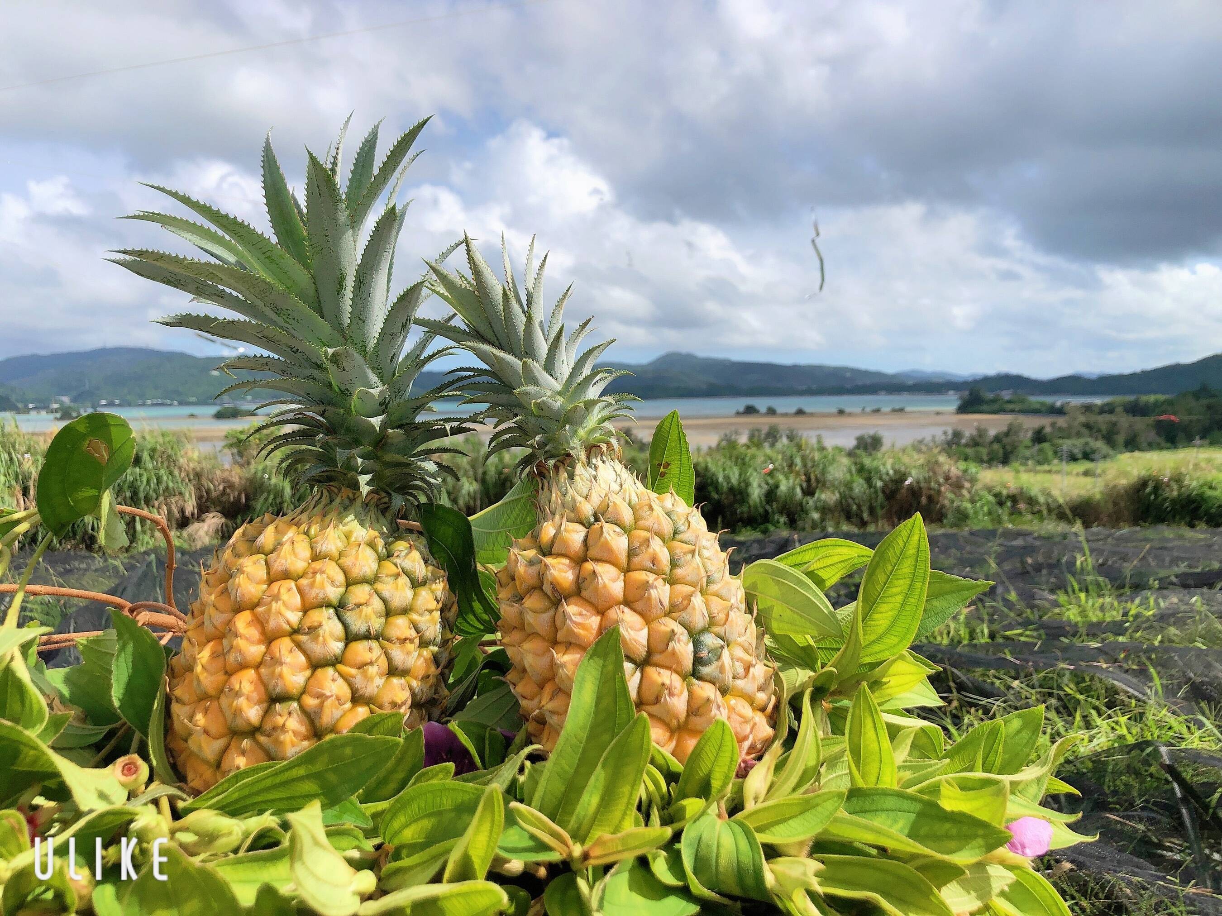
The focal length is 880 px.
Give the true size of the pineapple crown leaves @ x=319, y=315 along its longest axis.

around 202 millimeters

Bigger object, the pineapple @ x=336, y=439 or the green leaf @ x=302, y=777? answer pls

the pineapple

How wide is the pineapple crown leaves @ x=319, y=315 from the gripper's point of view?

around 137 millimeters

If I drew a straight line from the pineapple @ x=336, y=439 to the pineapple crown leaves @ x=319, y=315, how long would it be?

around 69 millimeters

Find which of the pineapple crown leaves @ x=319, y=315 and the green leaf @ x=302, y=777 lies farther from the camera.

the pineapple crown leaves

